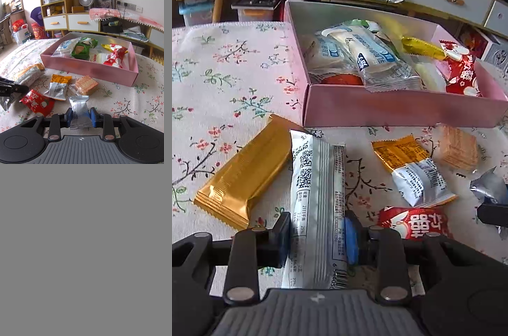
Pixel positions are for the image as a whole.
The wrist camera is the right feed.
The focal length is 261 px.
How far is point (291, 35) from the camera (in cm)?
24.8
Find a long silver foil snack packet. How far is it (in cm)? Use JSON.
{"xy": [317, 196], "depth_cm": 14.5}
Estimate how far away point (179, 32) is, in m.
0.303
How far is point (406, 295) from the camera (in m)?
0.058
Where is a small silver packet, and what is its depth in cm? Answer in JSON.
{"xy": [489, 186], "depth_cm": 17.8}
